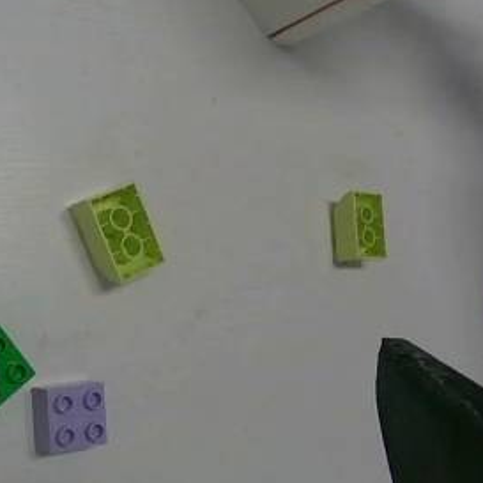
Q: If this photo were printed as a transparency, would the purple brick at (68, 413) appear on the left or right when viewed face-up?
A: Left
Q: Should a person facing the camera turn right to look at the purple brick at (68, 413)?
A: Yes
